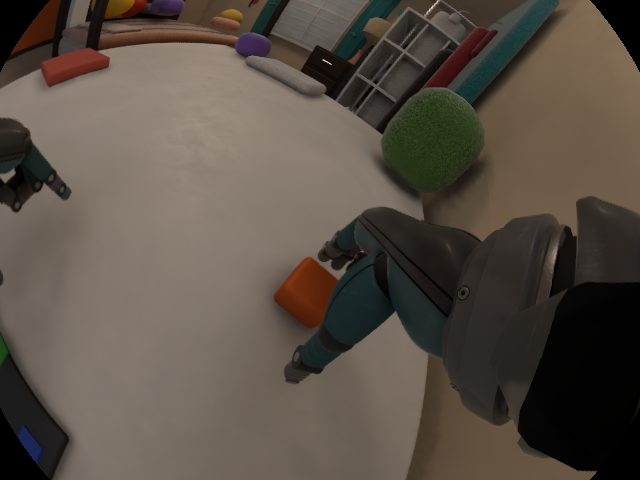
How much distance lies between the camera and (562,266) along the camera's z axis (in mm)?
25

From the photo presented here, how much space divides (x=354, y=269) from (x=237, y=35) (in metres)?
5.362

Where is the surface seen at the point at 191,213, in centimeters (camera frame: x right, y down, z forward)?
(-15.9, -3.3, 23.6)

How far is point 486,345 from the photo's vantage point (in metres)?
0.032

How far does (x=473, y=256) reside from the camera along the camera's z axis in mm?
54

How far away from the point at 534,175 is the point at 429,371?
506mm

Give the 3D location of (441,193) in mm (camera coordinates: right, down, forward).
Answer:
(472, -181, 743)

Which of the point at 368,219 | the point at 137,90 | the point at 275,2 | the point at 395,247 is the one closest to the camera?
the point at 395,247

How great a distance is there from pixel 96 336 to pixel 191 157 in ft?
0.923

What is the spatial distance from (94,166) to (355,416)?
47.2 cm

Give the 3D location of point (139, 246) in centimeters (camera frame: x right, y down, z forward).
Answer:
(-19.3, 0.7, 17.7)

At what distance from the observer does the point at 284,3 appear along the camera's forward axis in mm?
1540

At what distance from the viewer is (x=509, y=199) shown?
383 millimetres

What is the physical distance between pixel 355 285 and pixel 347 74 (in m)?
3.330

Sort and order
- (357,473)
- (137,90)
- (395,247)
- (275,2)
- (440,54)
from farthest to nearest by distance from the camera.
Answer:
(275,2)
(440,54)
(137,90)
(357,473)
(395,247)

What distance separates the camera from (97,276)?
0.434ft

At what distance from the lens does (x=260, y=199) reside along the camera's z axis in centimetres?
31.3

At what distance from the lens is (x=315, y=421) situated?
0.169 meters

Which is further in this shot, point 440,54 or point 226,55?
point 440,54

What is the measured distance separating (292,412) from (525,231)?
229 millimetres

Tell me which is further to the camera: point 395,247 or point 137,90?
point 137,90

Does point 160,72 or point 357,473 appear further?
point 160,72

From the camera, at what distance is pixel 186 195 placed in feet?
0.806
